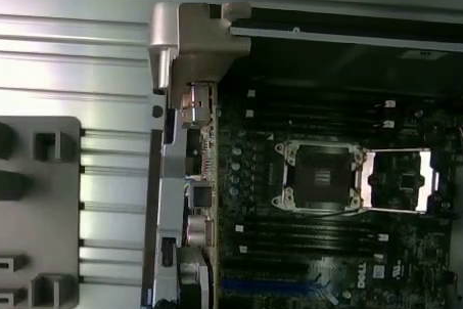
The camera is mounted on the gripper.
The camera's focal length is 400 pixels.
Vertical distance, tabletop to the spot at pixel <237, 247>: 17mm
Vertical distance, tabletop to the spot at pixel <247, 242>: 18mm
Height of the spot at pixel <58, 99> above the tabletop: 0mm
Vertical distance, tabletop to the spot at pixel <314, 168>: 16mm
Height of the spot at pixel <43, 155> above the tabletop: 29mm
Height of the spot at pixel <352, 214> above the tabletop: 15mm
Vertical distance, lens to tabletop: 435mm
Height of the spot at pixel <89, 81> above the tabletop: 0mm
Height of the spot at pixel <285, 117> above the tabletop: 16mm
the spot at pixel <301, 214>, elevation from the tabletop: 16mm
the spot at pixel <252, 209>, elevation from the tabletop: 16mm
